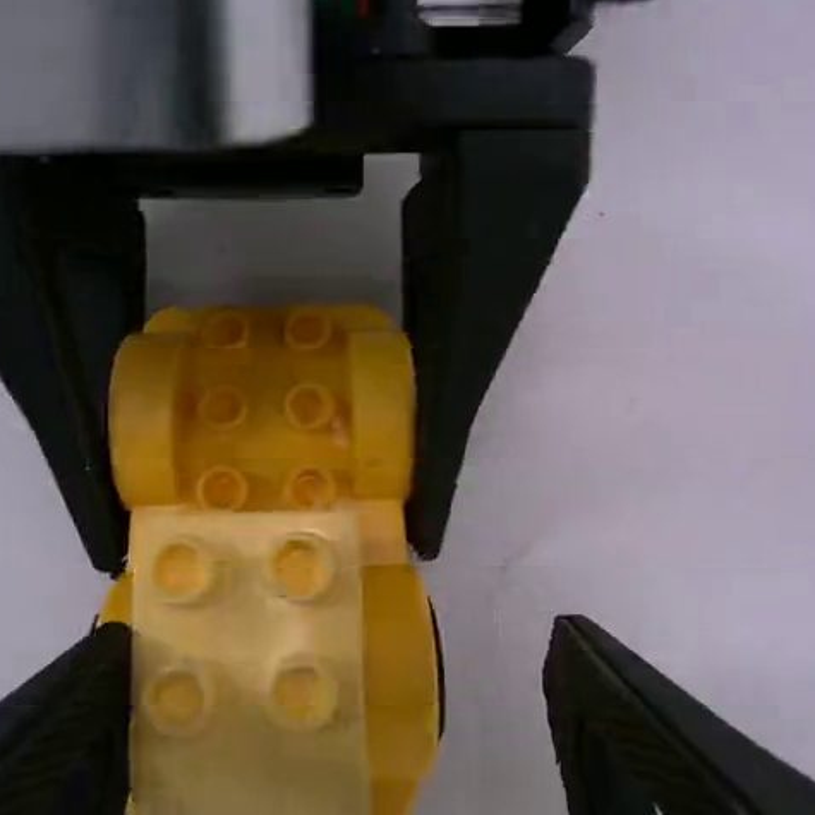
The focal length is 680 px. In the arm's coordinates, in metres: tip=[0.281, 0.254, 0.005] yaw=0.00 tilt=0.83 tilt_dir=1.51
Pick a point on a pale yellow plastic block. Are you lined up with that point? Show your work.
Pale yellow plastic block: at (247, 613)
Going straight down, the gripper lands at: (348, 657)
Error right in the image ≈ -0.015 m
Error up in the image ≈ 0.006 m
Image right, in the arm's axes = (cos(yaw), sin(yaw)) = (cos(0.00), sin(0.00)) = (1.000, 0.000)
Image up, in the arm's axes = (-sin(yaw), cos(yaw)) = (0.000, 1.000)
Move = error right × image right + error up × image up = -0.015 × (1.000, 0.000) + 0.006 × (0.000, 1.000) = (-0.015, 0.006) m
Target = tip + move = (0.281, 0.254) + (-0.015, 0.006) = (0.266, 0.260) m
Distance to move = √((-0.015)² + 0.006²) = 0.016 m
Lined up (within 0.02 m)? 0.016 < 0.02, so yes
